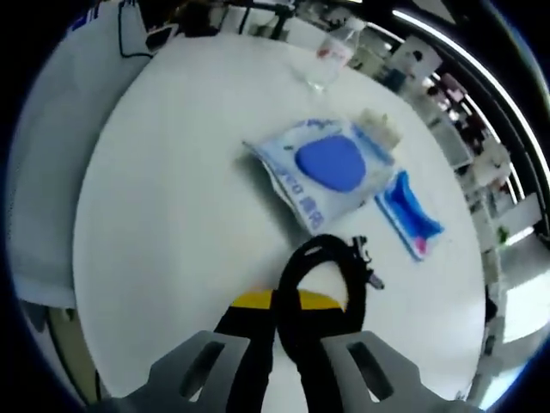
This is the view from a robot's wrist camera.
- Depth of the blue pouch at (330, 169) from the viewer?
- about 19.4cm
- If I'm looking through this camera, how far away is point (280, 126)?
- about 21.1cm
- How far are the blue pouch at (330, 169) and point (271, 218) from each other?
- about 8.8cm
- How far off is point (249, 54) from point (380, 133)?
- about 32.5cm
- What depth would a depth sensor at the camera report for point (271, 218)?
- about 15.8cm
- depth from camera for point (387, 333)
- about 15.0cm
